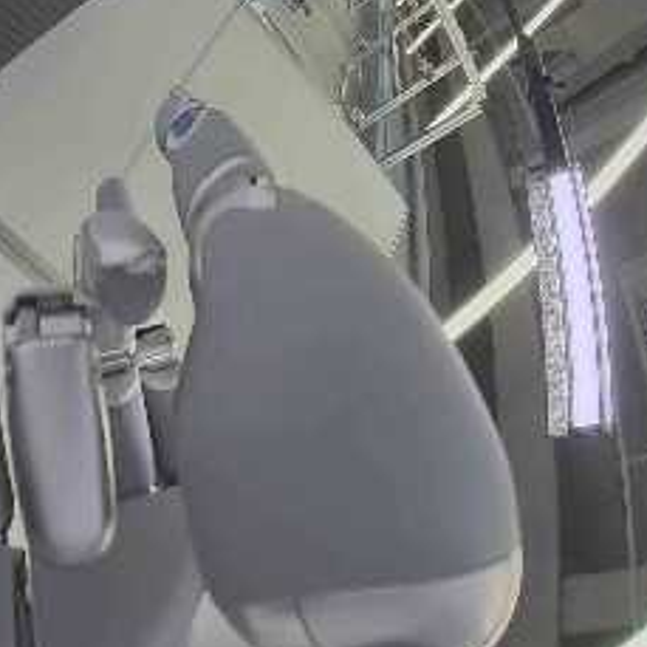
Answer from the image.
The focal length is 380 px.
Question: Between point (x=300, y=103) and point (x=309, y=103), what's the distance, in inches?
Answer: 1.6

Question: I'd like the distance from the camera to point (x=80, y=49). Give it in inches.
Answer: 31.2

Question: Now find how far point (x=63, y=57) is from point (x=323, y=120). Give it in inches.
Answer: 38.8

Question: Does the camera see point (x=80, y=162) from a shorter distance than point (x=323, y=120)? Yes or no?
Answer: yes

